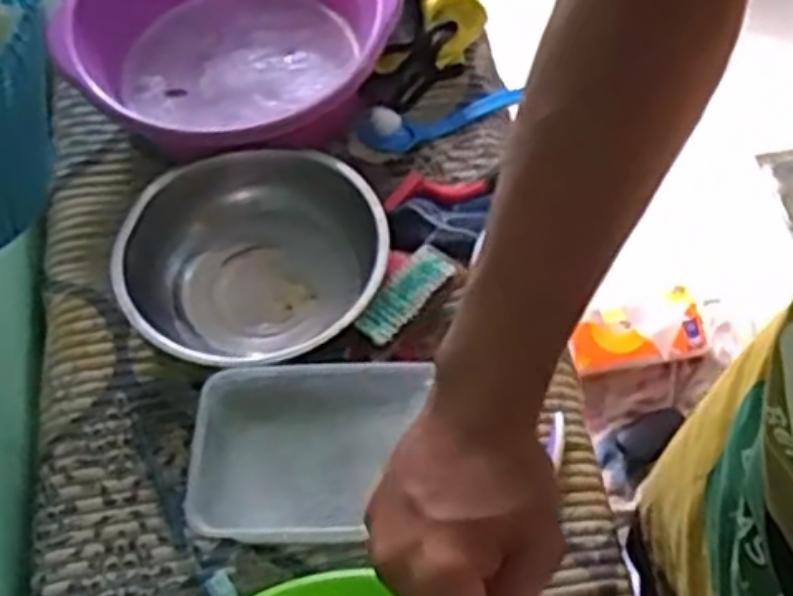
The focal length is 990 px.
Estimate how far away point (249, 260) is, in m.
0.732
